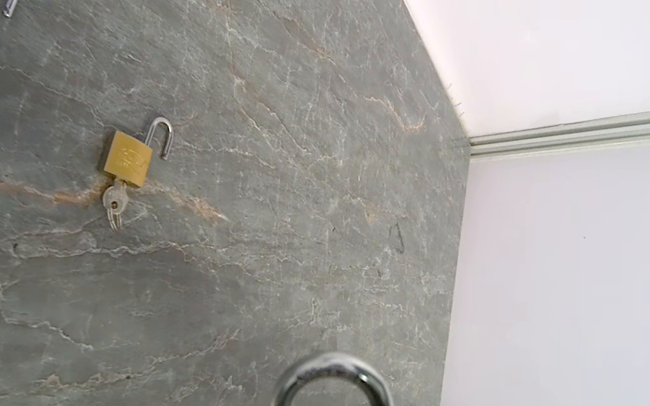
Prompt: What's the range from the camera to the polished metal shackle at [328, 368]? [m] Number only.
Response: 0.089

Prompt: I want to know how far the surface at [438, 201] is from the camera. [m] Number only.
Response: 0.685

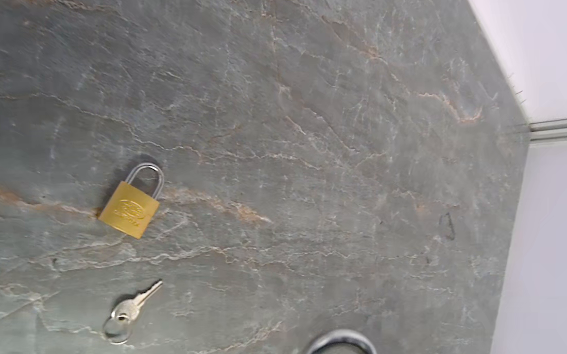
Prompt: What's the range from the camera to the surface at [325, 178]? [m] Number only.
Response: 0.320

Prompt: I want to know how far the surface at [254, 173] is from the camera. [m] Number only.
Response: 0.278

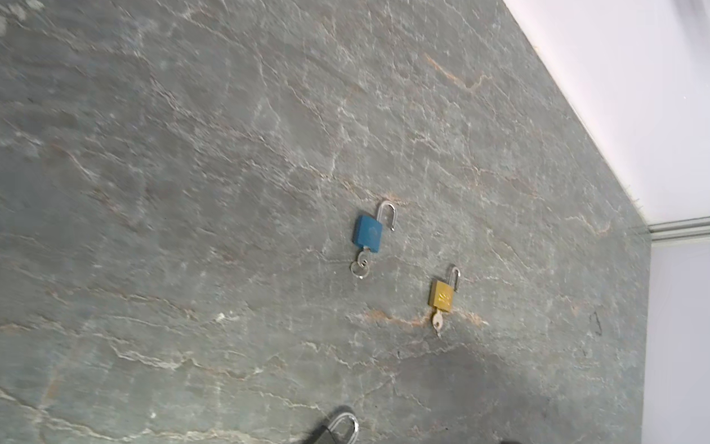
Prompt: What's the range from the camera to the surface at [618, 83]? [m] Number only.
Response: 0.602

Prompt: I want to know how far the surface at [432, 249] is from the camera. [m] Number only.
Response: 0.383

